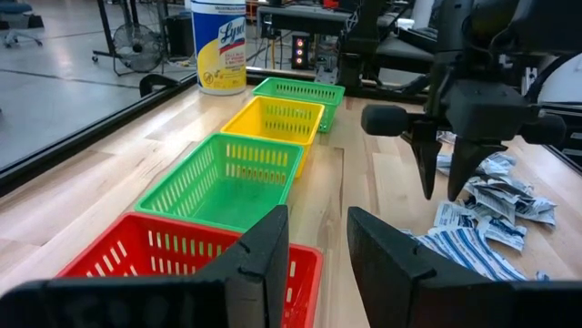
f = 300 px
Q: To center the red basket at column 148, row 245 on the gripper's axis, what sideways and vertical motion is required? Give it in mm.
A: 126 millimetres to the left; 84 millimetres down.
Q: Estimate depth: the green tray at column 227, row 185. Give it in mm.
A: 364 millimetres.
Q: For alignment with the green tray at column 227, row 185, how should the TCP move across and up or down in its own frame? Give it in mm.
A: 92 millimetres to the left; 90 millimetres down.
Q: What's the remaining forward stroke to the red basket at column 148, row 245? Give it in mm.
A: 102 millimetres.
